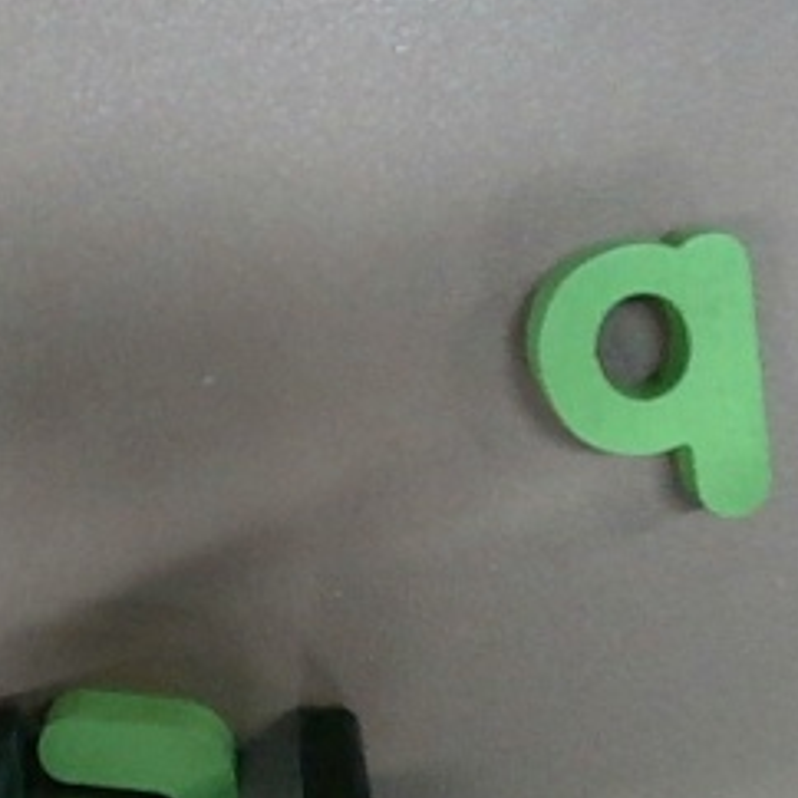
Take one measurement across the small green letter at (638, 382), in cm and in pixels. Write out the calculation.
Physical span ≈ 2.4 cm
Edge pixels: (546, 392), (759, 370)
Span in the image = √((759 − 546)² + (392 − 370)²) = 214 px
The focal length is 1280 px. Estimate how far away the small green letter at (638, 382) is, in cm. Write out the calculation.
Depth = focal length × physical span / span in the image = 1280 × 2.4 / 214 = 14.4 cm
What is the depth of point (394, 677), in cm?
15.4
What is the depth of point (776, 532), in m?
0.151
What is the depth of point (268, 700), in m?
0.154
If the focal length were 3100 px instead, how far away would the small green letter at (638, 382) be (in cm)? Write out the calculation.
Depth = focal length × physical span / span in the image = 3100 × 2.4 / 214 = 34.8 cm
